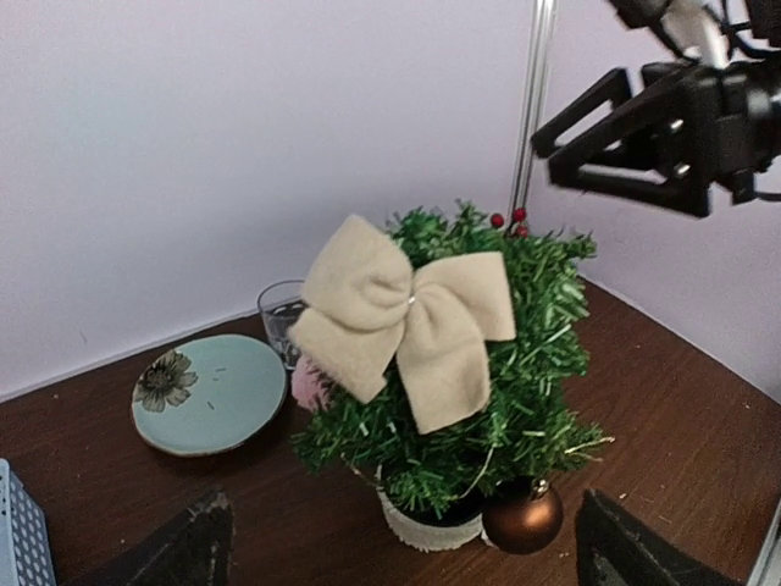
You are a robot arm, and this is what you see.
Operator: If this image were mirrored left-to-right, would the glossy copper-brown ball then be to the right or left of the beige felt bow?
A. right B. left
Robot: B. left
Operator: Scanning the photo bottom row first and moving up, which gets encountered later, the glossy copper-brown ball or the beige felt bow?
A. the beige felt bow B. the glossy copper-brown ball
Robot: A. the beige felt bow
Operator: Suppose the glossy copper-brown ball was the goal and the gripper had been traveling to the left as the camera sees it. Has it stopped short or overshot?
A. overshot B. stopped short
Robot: A. overshot
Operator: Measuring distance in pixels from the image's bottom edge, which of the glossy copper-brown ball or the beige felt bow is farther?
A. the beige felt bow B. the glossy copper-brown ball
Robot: A. the beige felt bow
